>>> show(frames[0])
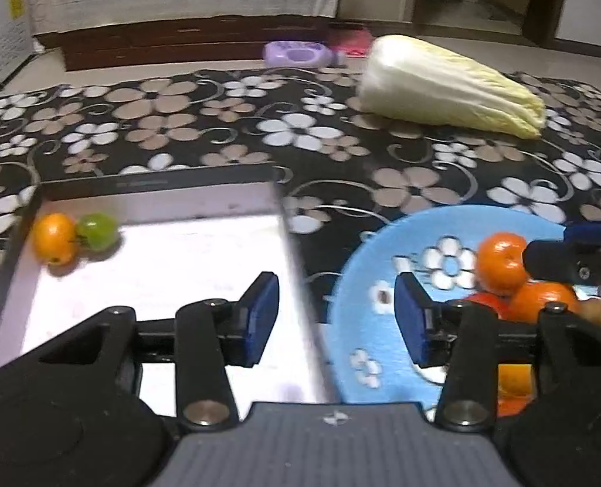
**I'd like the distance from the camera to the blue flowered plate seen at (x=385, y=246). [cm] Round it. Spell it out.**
Twenty-six centimetres.

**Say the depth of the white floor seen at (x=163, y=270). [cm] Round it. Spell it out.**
Twenty-seven centimetres.

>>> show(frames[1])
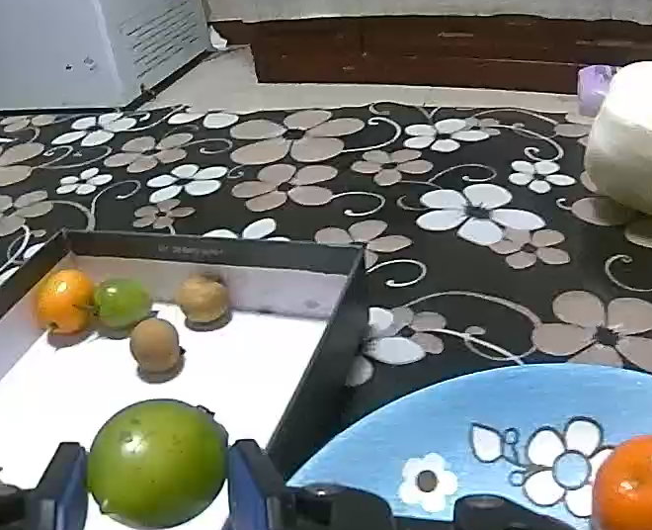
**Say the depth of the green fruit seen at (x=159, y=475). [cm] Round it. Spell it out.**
Thirteen centimetres.

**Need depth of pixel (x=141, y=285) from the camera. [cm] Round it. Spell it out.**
Thirty-nine centimetres.

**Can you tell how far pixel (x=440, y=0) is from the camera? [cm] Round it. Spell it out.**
One hundred seventy-two centimetres.

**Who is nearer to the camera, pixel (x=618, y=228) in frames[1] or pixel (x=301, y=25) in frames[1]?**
Pixel (x=618, y=228) in frames[1].

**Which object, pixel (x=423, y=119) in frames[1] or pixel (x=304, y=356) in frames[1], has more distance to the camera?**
Pixel (x=423, y=119) in frames[1].

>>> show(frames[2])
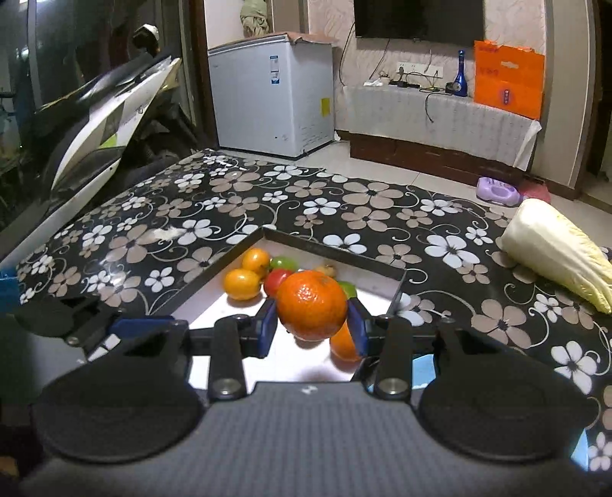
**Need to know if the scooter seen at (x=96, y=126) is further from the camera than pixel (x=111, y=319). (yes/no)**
Yes.

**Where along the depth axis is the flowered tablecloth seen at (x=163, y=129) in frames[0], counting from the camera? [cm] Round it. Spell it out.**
Forty-one centimetres.

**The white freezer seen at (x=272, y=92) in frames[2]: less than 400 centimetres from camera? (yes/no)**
Yes.

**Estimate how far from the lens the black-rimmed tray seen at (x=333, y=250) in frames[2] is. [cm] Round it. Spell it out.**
Twenty-nine centimetres.

